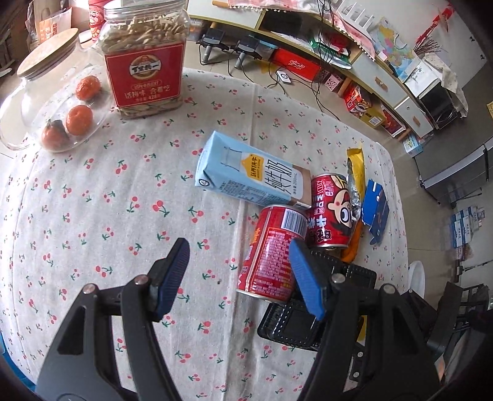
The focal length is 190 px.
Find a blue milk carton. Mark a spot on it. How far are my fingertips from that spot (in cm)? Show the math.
Where the fingertips would meet: pixel (238, 243), depth ≈ 13.1 cm
Blue milk carton: pixel (231, 167), depth ≈ 16.0 cm
Forward = object depth - fingertip depth = 16.0 - 13.1 = 2.9 cm
Right of the fingertips ≈ -0.6 cm
Down from the fingertips ≈ -5.7 cm
Straight-line distance = √(forward² + right² + down²) = √(2.9² + (-0.6)² + (-5.7)²) = 6.4 cm
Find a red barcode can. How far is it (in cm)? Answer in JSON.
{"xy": [266, 276], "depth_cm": 14.4}
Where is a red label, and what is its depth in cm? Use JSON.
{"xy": [142, 77], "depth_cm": 14.6}
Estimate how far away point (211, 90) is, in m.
0.24
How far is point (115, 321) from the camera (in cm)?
12.0
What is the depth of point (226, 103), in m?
0.24
